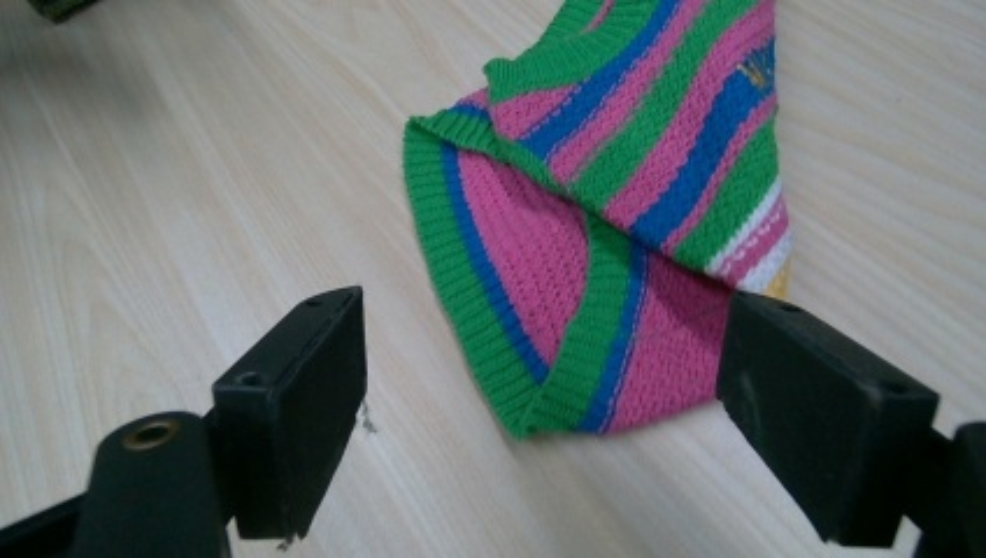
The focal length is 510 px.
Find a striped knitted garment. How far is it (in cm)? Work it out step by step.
Position in the image: (589, 196)
Edge pixels: (416, 228), (782, 202)
Size in the image = √((782 - 416)² + (228 - 202)²) = 367 px
Real size ≈ 13.3 cm
Distance = focal length × real size / size in the image = 510 × 13.3 / 367 = 18.5 cm
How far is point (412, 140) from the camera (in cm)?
22.1
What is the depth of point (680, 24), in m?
0.199
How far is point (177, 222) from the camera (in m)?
0.232
